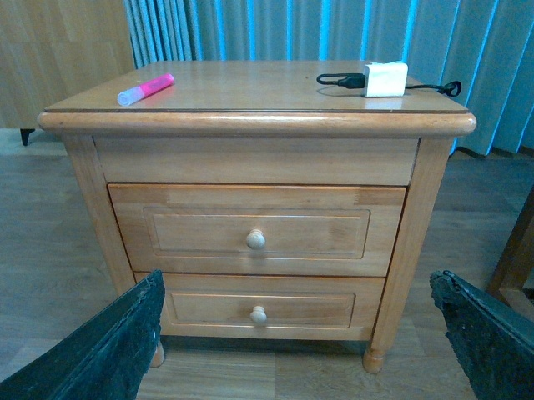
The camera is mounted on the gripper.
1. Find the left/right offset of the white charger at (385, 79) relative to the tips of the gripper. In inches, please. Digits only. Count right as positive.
5.1
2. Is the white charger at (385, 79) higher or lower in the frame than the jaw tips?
higher
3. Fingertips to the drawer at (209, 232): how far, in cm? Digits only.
36.1
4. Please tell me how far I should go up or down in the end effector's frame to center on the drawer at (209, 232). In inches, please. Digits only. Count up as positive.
-7.4
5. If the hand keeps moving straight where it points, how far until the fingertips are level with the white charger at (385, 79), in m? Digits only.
0.340
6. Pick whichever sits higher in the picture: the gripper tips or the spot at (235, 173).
the spot at (235, 173)
